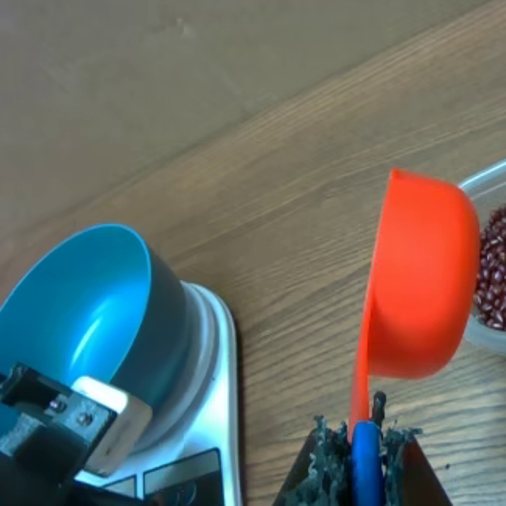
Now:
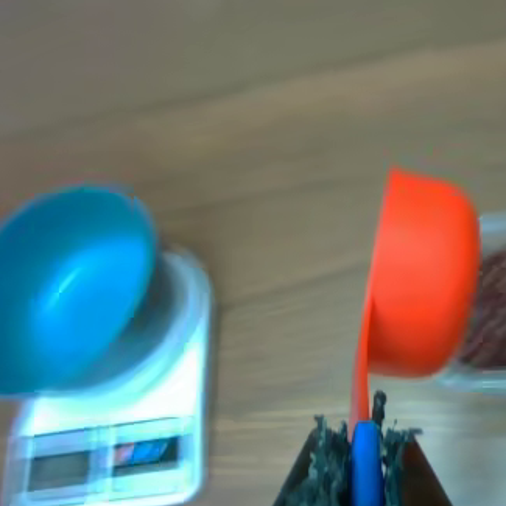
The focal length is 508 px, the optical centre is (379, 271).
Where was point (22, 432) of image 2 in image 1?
hidden
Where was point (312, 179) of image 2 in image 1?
[324, 185]
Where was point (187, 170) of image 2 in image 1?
[205, 207]
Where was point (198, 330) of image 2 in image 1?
[223, 361]
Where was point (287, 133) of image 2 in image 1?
[295, 148]
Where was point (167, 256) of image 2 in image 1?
[182, 285]
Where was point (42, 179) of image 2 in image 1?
hidden
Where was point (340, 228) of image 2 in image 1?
[358, 224]
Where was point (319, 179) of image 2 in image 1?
[332, 183]
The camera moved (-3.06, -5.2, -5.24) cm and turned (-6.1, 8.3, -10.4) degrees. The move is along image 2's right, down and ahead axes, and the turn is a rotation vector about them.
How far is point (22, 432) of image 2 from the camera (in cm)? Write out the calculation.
Same point in image 1: hidden, so can't triangulate
Depth by eye: about 41.2 cm
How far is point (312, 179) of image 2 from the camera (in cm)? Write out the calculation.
Same point in image 1: (324, 185)
Lens distortion: small
With the camera's turn undone = (324, 185) rotated by (6.1, -8.3, 10.4) degrees = (268, 110)
Shift in y = 110 - 179 = -69 px
Pixels from centre = 110 - 271 = -161 px
Depth = (focal length * move down - pixels from centre * move ahead) / shift = (508 * (-5.2) - (-161) * (-5.24)) / (-69) = (-2641.6 - 843.64) / (-69) = -3485.24 / (-69) = 50.5 cm
